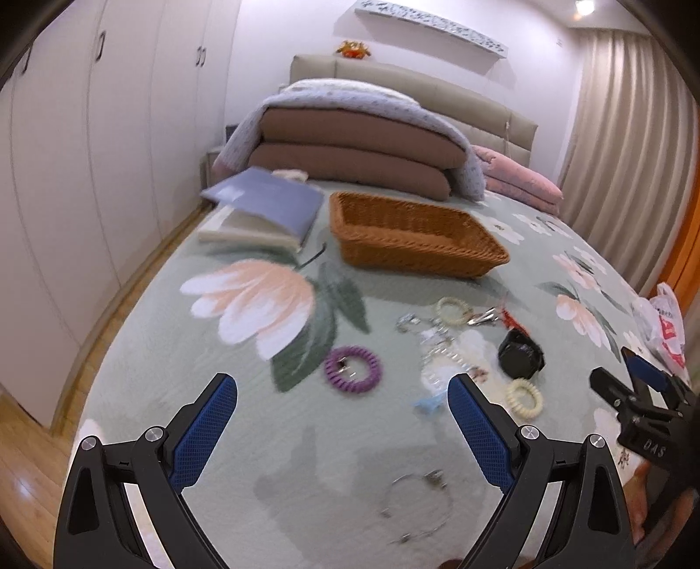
What's the depth of the book at 267,210 in this frame? 40.2 cm.
How far are the point at 342,73 and the book at 267,210 from each other? 160.8 cm.
whether the point at 484,252 is farther from the viewer than the point at 472,374
Yes or no? Yes.
Depth estimate for the point at 433,425, please. 21.7 cm.
